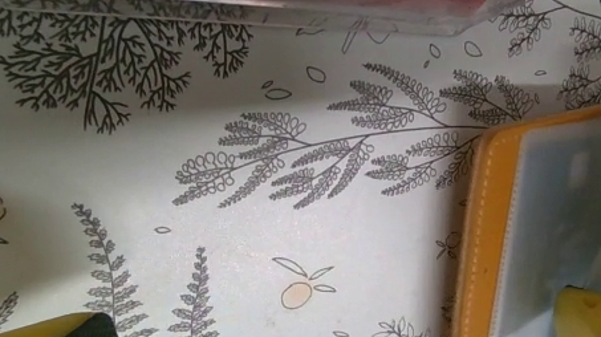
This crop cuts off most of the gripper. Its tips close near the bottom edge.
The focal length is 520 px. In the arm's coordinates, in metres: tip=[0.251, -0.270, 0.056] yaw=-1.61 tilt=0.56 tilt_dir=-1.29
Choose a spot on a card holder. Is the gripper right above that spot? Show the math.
Card holder: at (579, 194)
Spot straight below the gripper: (272, 245)
Error right in the image ≈ 0.099 m
Error up in the image ≈ -0.003 m
Image right, in the arm's axes = (cos(yaw), sin(yaw)) = (cos(-1.61), sin(-1.61)) = (-0.039, -0.999)
Image up, in the arm's axes = (-sin(yaw), cos(yaw)) = (0.999, -0.039)
Move = error right × image right + error up × image up = 0.099 × (-0.039, -0.999) + (-0.003) × (0.999, -0.039) = (-0.007, -0.099) m
Target = tip + move = (0.251, -0.270) + (-0.007, -0.099) = (0.244, -0.369) m
Distance to move = √((-0.007)² + (-0.099)²) = 0.099 m
Lined up (within 0.02 m)? 0.099 ≥ 0.02, so no
